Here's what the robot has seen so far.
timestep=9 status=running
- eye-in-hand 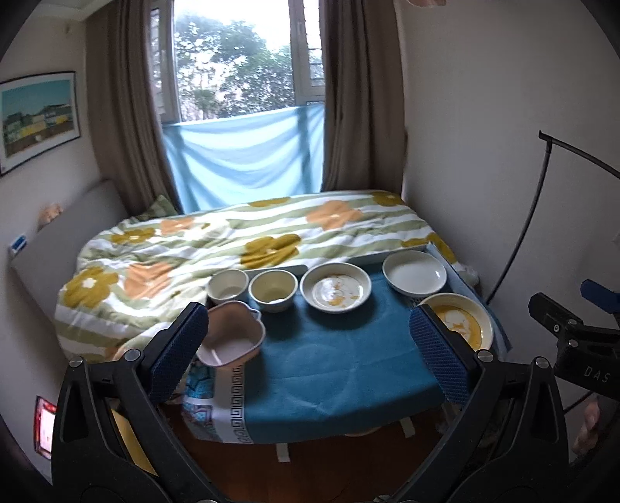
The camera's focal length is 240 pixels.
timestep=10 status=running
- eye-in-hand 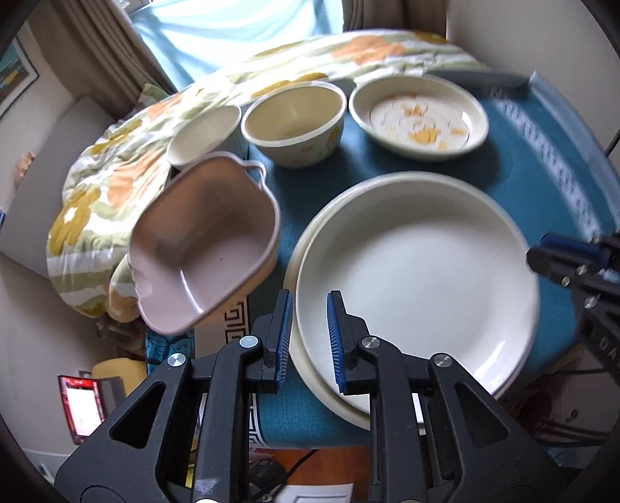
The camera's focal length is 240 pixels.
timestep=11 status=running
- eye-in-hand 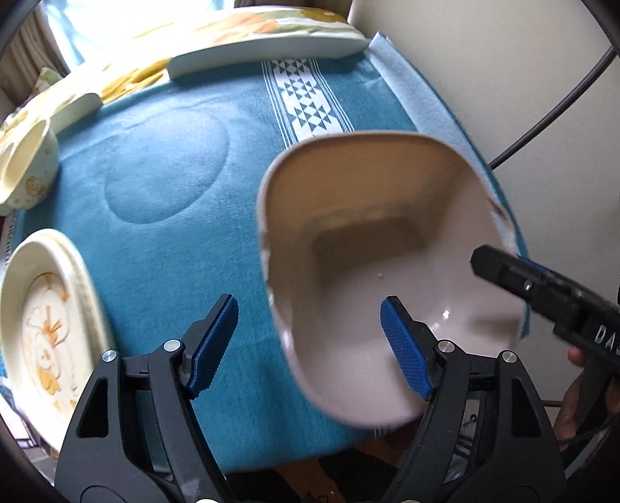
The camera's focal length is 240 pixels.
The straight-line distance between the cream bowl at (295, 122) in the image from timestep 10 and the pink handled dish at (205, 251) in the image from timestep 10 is 18.4cm.
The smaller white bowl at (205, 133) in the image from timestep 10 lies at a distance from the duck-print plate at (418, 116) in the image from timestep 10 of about 29.1cm.
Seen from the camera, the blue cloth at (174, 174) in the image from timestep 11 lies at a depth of 16.6cm.
